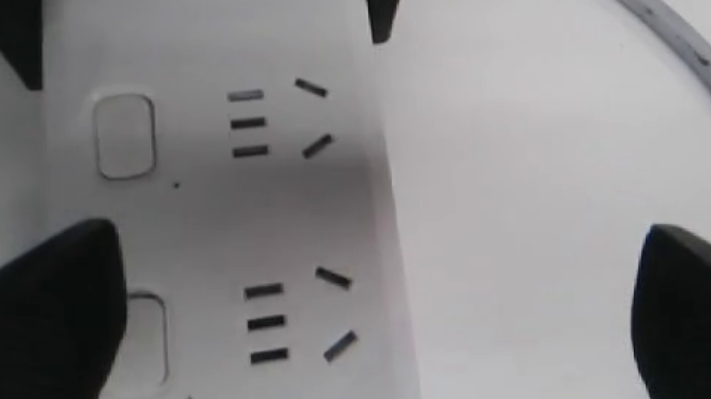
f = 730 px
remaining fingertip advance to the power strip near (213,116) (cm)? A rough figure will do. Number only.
4
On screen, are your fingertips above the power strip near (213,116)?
No
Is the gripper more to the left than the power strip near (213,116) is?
No
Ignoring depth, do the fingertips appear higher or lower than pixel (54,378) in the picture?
Higher
